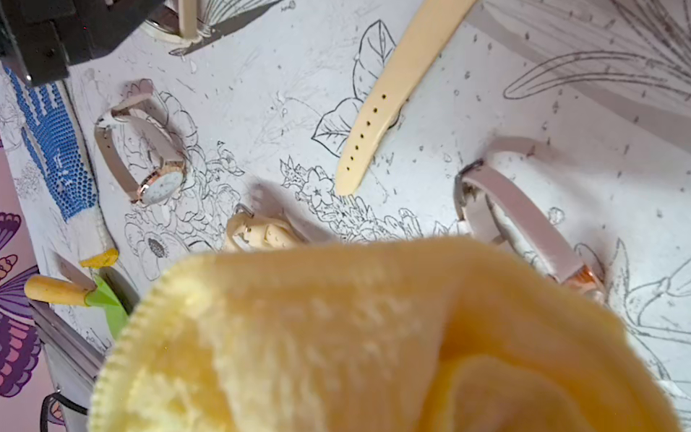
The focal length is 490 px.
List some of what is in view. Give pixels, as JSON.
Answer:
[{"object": "yellow cloth", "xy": [368, 383]}]

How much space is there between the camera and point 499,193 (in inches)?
6.46

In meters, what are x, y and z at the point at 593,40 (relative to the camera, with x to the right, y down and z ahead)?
(0.074, -0.050, 0.143)

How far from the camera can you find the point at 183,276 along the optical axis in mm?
62

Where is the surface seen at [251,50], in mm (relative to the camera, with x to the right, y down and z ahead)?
(-47, -78, 238)

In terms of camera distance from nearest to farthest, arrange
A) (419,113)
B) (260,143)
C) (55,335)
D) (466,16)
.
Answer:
(466,16), (419,113), (260,143), (55,335)

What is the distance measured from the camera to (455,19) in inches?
6.42

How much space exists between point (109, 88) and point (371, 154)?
242mm

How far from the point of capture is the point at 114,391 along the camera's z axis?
0.223 feet

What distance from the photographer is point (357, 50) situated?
0.649ft

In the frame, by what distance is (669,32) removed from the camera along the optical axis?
0.431ft

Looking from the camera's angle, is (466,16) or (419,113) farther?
(419,113)

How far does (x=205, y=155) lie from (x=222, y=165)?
0.016m

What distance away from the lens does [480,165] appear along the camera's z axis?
0.173 meters

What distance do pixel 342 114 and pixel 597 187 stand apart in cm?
10.6

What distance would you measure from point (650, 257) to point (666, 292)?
0.011 metres

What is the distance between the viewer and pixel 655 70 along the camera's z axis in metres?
0.137

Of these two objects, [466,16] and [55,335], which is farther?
[55,335]
